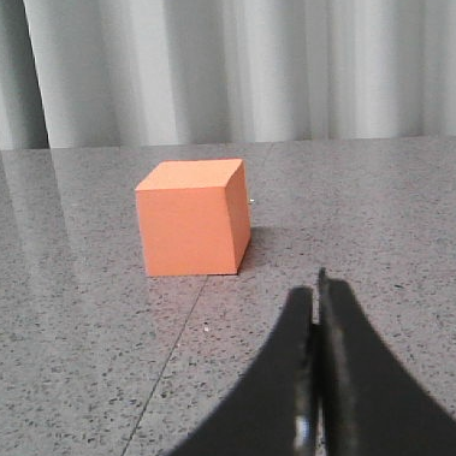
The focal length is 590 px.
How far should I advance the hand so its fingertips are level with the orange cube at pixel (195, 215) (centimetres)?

Roughly 24.7 cm ahead of the tips.

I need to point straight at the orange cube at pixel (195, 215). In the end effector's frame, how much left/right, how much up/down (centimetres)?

Shift 7.8 cm left and 9.3 cm down.

